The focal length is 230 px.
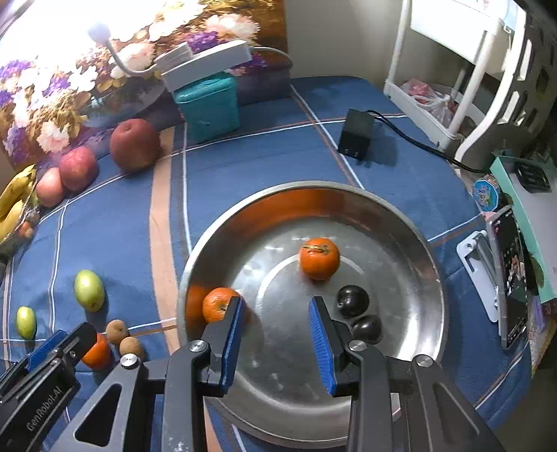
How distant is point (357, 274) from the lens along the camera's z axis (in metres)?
0.207

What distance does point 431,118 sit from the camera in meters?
0.342

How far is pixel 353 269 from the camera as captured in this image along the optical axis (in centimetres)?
20.9

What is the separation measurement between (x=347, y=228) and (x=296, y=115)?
0.681ft

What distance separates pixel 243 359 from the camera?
17.1 cm

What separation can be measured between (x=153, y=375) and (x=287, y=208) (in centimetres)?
18.6

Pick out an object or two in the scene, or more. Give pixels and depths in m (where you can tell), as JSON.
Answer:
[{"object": "black adapter", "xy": [356, 139], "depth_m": 0.256}, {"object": "steel bowl", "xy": [313, 186], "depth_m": 0.218}, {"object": "white rack", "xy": [443, 62]}]

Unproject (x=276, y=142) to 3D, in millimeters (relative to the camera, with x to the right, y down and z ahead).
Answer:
(-2, -113, 296)

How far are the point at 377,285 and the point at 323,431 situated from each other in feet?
0.464

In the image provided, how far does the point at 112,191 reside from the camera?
26.7 cm

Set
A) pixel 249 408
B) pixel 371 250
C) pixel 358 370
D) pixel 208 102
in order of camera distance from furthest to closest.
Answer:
pixel 208 102
pixel 371 250
pixel 249 408
pixel 358 370

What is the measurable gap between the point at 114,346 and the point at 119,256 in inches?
4.04

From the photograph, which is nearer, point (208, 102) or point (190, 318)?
point (190, 318)

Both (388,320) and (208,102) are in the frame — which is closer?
(388,320)

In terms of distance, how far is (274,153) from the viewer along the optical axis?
285 millimetres

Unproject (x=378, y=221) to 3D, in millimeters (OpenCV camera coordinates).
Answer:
(100, -6, 213)

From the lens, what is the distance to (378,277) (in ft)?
0.669

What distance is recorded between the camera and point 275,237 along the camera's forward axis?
0.739 feet
